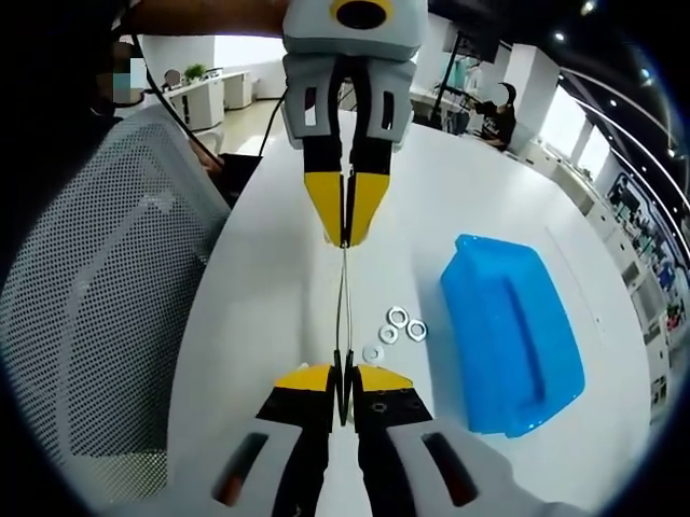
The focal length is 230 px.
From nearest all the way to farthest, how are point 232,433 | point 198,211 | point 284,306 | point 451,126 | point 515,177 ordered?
point 232,433
point 284,306
point 198,211
point 515,177
point 451,126

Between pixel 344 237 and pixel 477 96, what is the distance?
2090mm

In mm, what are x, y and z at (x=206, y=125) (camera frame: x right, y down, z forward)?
(-1954, -1903, 2275)

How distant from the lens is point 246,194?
10.14 inches

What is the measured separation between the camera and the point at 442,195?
1.064 ft

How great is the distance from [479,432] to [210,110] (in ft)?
11.550

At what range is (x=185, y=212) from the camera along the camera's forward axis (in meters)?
0.186

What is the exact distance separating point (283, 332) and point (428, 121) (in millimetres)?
2433

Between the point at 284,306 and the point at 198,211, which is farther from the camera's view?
the point at 198,211

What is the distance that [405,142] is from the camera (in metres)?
0.459

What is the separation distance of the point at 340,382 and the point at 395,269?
0.125 meters

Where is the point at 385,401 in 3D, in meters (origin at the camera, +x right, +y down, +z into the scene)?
(0.014, 0.051, 0.072)

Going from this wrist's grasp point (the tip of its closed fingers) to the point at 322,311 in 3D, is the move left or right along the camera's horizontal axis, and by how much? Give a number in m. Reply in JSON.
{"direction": "left", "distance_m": 0.024}

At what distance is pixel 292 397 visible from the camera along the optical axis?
7.2 cm

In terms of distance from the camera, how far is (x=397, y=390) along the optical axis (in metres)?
0.079

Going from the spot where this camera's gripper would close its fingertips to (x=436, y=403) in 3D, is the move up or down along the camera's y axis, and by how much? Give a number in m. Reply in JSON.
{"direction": "down", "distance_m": 0.043}

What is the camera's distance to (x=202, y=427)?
10.0cm

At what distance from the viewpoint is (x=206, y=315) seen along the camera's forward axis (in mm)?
155

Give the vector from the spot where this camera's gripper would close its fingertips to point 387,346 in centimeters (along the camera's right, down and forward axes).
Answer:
(2.6, 0.2, 3.9)

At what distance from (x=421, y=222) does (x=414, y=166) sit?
0.551ft

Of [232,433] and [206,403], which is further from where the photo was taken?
[206,403]

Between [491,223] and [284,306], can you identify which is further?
[491,223]

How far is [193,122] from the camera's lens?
2187 millimetres

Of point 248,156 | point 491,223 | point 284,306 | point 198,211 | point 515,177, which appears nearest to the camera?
point 284,306

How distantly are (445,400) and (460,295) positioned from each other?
0.087m

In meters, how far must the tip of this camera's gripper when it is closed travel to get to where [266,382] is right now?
0.063

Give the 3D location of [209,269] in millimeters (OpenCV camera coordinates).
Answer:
(-127, 6, 182)
